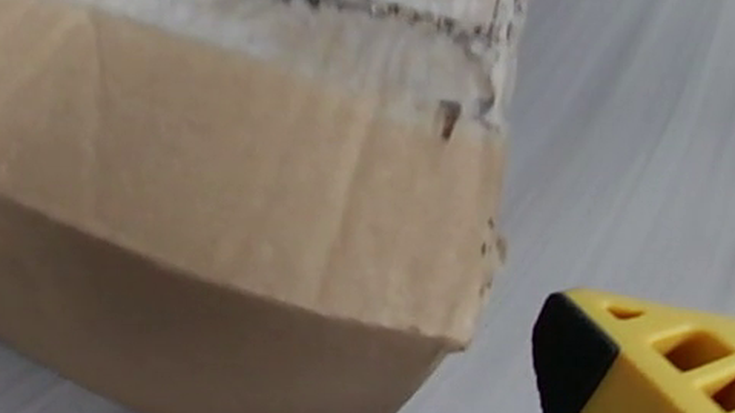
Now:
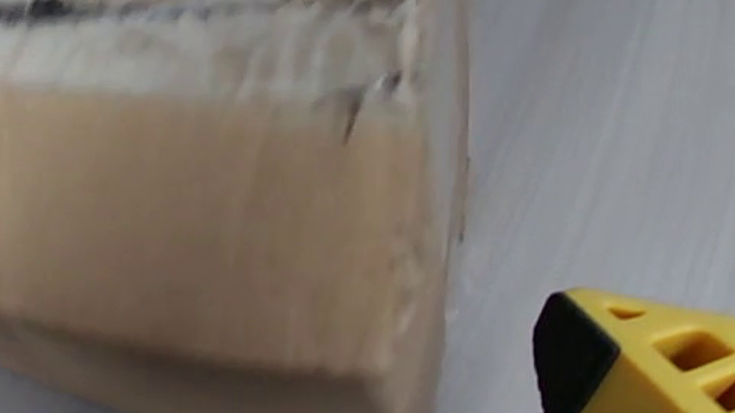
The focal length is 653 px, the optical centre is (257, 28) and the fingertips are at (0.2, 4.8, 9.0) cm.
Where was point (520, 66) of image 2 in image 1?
[536, 161]
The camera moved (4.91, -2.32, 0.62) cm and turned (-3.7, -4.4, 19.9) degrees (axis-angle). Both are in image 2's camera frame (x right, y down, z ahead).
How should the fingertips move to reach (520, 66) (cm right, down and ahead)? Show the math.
In image 1: (536, 161)
Lens distortion: too large to triangulate
Depth by eye ~ 28.4 cm
Right of the camera ~ 12.3 cm
Down from the camera ~ 1.8 cm
Offset = (right, down, depth) - fingertips = (12.3, 1.8, 28.4) - (0.2, 4.8, 9.0) = (12.1, -3.0, 19.4) cm
Between the fingers? no
